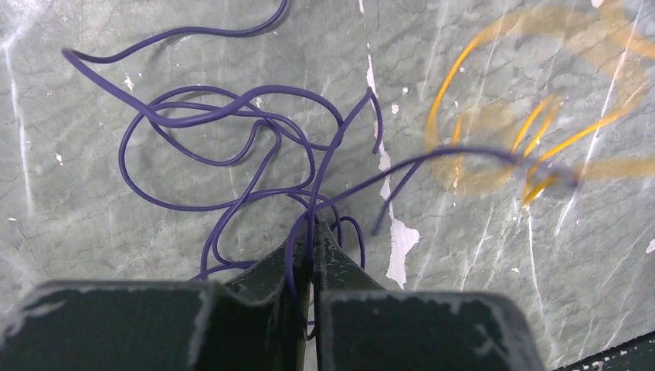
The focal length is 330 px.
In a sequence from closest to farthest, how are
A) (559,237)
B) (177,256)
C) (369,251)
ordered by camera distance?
1. (177,256)
2. (369,251)
3. (559,237)

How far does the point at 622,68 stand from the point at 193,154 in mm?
214

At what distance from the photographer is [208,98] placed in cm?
12.9

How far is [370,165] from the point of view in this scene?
15.1 cm

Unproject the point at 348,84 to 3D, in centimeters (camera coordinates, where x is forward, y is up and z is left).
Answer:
(14.0, 4.3, -0.9)

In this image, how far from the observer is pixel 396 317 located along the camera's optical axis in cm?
3.2

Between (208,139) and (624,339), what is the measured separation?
301 mm

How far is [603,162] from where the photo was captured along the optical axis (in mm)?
184

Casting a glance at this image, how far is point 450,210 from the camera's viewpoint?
0.552 ft

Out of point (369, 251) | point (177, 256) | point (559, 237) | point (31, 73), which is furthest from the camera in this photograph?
point (559, 237)

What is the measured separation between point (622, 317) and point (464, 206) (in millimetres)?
161

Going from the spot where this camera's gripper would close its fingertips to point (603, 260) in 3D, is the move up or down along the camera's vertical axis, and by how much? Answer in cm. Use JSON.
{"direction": "down", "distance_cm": 2.8}

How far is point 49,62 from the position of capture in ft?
0.373

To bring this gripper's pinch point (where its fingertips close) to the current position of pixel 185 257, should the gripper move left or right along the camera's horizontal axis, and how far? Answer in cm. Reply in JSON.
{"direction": "left", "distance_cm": 5.5}

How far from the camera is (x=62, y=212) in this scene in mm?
127

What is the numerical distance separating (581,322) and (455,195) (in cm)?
14.1

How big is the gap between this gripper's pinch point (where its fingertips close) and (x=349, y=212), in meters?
0.019

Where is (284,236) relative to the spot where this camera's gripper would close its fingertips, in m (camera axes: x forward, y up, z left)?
(0.002, -0.005, 0.013)

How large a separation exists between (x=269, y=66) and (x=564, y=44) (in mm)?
141

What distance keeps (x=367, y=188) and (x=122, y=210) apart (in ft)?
0.338

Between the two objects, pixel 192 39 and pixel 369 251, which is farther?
pixel 369 251

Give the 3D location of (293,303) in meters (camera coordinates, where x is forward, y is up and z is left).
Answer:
(0.078, -0.027, 0.008)

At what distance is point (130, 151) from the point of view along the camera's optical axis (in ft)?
0.416

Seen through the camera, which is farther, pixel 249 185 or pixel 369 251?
pixel 369 251

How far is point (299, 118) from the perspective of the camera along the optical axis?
13.9cm

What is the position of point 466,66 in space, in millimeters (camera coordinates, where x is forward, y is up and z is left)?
(150, 54, -63)

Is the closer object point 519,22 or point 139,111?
point 139,111
